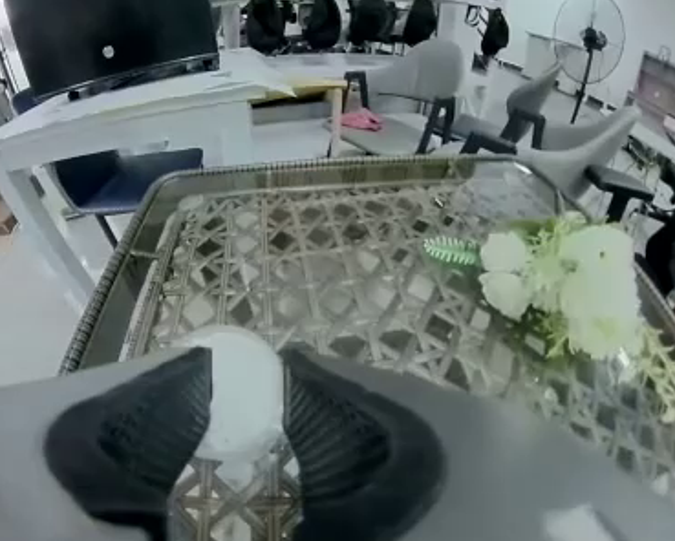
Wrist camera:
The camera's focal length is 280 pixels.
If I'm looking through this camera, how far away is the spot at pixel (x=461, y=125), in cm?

~118.5 centimeters

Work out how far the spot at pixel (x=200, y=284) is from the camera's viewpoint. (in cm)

~24.0 centimeters

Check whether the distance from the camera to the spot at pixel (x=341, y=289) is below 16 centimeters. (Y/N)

N

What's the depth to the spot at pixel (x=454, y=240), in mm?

~285 millimeters

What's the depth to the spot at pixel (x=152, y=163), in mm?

~783 millimeters

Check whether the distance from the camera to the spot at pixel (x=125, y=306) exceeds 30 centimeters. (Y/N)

N

